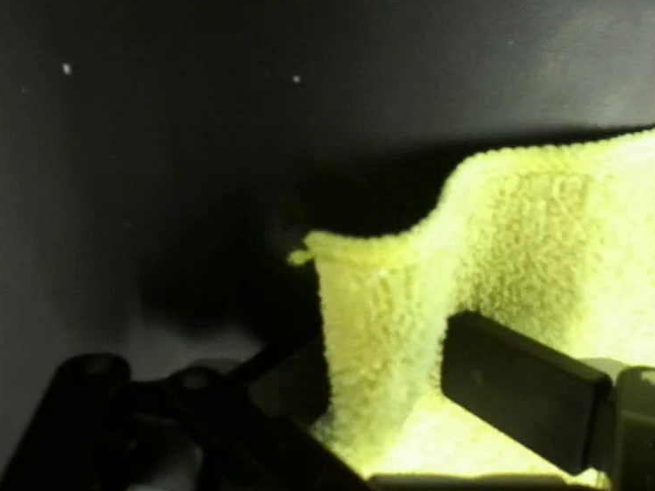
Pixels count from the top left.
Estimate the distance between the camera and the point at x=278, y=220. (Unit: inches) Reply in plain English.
The depth of the point at x=278, y=220 is 5.7 in.

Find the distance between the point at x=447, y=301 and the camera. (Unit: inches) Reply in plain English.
The range from the camera to the point at x=447, y=301 is 5.9 in.

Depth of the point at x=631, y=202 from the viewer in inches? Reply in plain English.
The depth of the point at x=631, y=202 is 6.0 in.

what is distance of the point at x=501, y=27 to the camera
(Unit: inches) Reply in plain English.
The distance between the camera and the point at x=501, y=27 comes out to 5.5 in.

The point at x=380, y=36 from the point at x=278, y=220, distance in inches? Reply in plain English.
The point at x=380, y=36 and the point at x=278, y=220 are 1.7 in apart.

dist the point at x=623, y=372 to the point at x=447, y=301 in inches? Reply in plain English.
Taking depth into account, the point at x=623, y=372 and the point at x=447, y=301 are 1.5 in apart.

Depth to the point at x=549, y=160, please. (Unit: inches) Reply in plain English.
The distance from the camera to the point at x=549, y=160 is 5.9 in.

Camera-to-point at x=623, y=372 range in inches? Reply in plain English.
The range from the camera to the point at x=623, y=372 is 5.2 in.

